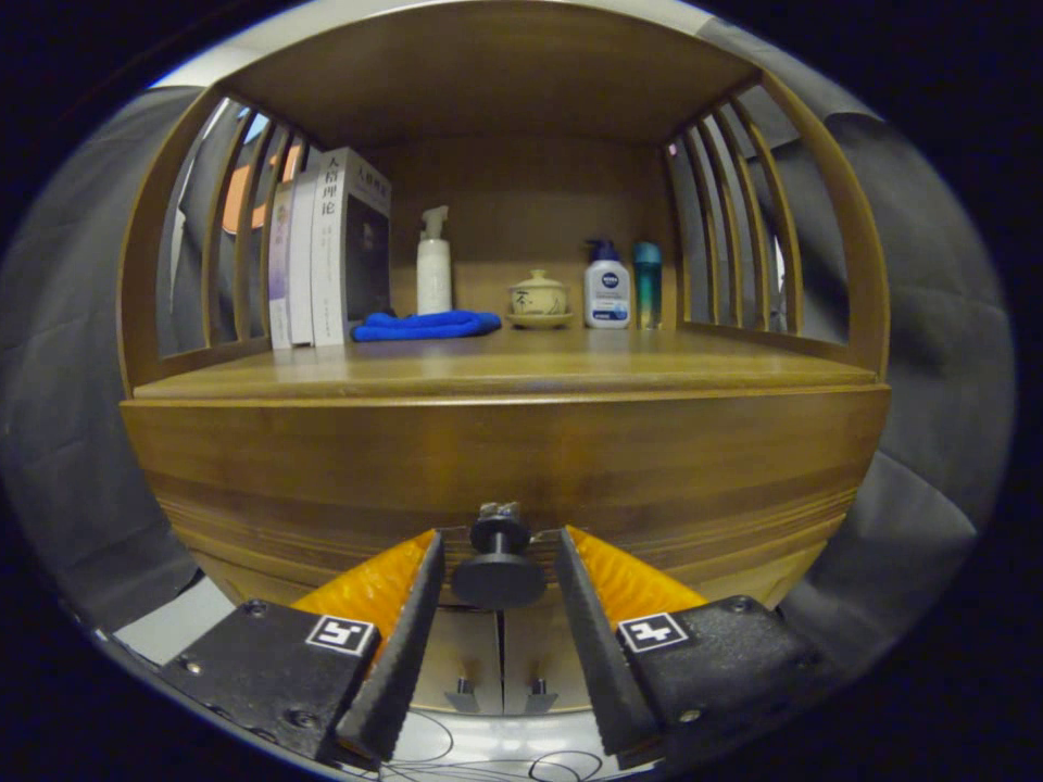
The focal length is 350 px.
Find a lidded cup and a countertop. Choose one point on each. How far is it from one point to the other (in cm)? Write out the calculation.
Lidded cup: pixel (539, 295), depth ≈ 39.4 cm
Countertop: pixel (503, 369), depth ≈ 15.4 cm
Gap across the image ≈ 12.9 cm
Depth gap = 39.4 - 15.4 = 24.0 cm
Total distance = √(gap across the image² + depth gap²) = √(12.9² + 24.0²) = 27.2 cm
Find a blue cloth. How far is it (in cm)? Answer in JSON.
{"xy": [427, 325], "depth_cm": 34.6}
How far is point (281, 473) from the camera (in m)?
0.142
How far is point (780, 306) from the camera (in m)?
0.246
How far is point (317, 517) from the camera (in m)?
0.149
